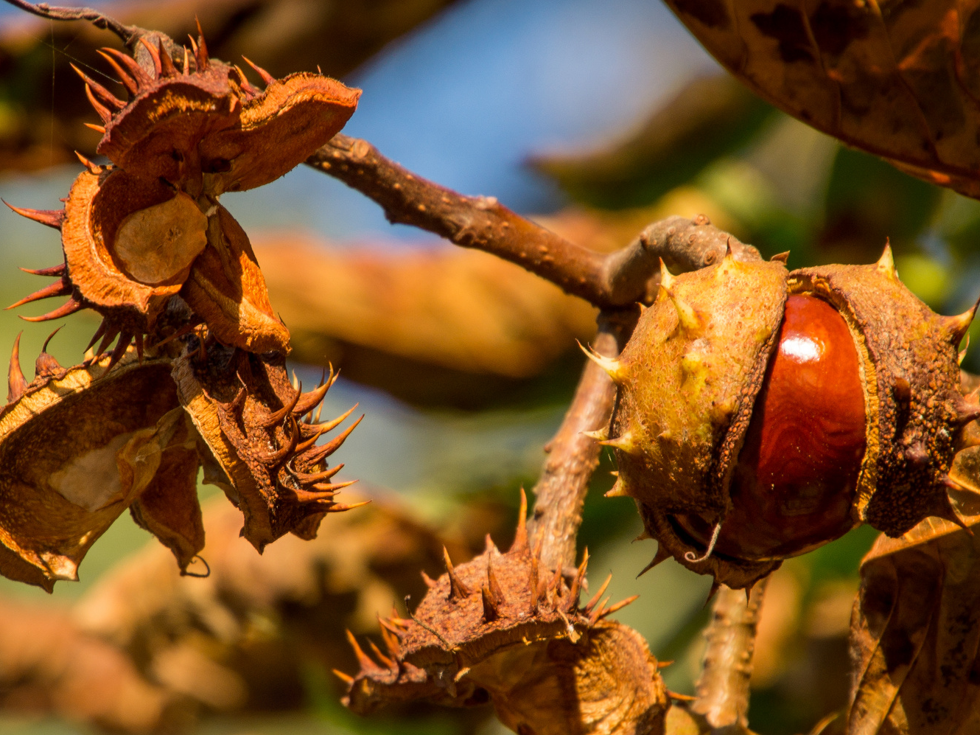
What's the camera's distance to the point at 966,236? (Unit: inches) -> about 13.7 inches
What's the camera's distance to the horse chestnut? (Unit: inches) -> about 7.6 inches
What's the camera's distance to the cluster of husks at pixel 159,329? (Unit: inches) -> about 7.7 inches
